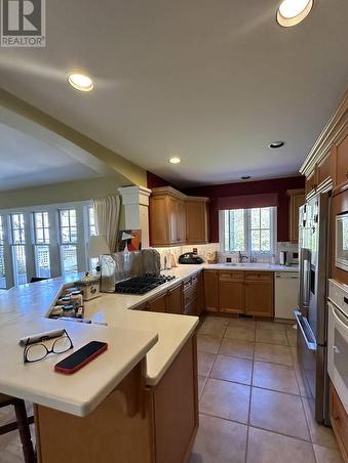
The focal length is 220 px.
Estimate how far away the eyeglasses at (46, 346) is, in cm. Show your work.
Edge pixels: (23, 352), (71, 339)
Physical size ~ 17.3 cm
Apparent size = sqrt((71 - 23)**2 + (352 - 339)**2) = 50 px
Distance from the camera = focal length * physical size / apparent size = 220 * 17.3 / 50 = 76.1 cm
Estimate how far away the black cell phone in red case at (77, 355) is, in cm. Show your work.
Edge pixels: (58, 372), (104, 342)
Physical size ~ 17.2 cm
Apparent size = sqrt((104 - 58)**2 + (372 - 342)**2) = 55 px
Distance from the camera = focal length * physical size / apparent size = 220 * 17.2 / 55 = 68.8 cm
